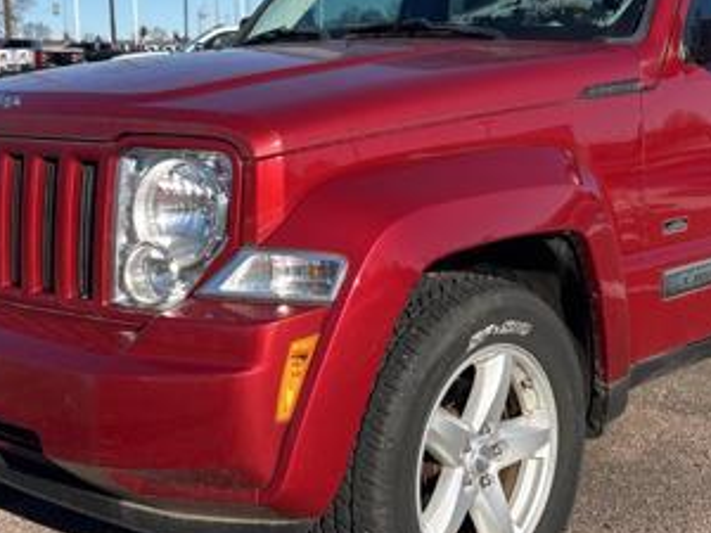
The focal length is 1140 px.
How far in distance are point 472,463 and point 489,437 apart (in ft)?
0.27

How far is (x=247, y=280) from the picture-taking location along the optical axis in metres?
2.44

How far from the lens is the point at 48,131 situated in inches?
110

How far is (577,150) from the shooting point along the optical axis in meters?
3.07

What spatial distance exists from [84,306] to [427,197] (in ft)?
2.73

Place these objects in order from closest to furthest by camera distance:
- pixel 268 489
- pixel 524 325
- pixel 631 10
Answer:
pixel 268 489 < pixel 524 325 < pixel 631 10

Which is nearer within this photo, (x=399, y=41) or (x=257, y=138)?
(x=257, y=138)

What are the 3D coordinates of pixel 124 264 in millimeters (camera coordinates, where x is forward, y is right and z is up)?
(2592, -520, 7)

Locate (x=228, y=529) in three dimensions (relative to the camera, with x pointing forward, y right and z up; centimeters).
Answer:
(250, -27, -56)

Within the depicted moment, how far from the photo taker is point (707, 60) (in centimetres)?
349

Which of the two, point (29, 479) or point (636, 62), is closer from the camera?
point (29, 479)

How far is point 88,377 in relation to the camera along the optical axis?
2436 mm

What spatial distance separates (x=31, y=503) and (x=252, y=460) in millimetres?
1674

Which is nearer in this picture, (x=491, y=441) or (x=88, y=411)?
(x=88, y=411)

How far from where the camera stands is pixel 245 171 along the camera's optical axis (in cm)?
247

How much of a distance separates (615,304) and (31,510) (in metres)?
1.96

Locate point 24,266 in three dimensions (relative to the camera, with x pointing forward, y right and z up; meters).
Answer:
(2.80, -0.80, 0.00)

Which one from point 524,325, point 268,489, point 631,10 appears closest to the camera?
point 268,489

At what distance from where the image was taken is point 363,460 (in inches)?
102

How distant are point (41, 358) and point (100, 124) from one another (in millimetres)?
557

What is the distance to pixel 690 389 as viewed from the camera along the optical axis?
482cm

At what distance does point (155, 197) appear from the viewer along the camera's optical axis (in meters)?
2.58

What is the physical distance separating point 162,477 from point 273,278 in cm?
48
